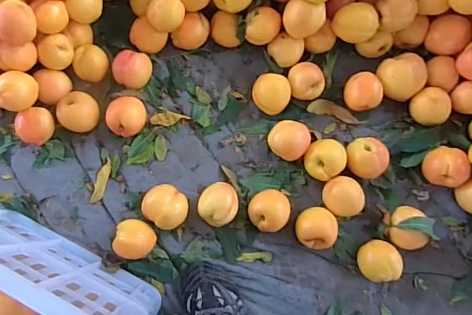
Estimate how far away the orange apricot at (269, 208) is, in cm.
65.3
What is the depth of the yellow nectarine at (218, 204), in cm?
65.4
